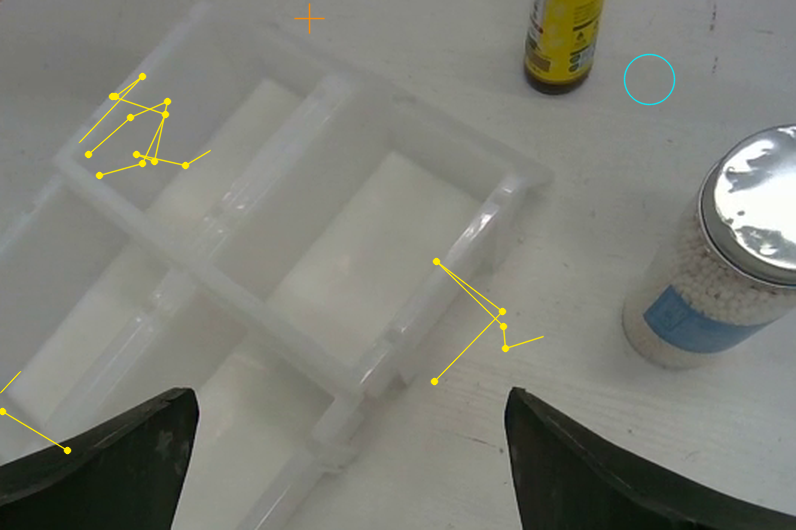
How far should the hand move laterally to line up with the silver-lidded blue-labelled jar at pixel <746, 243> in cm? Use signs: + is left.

-13

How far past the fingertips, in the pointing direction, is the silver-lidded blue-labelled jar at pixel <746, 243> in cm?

7

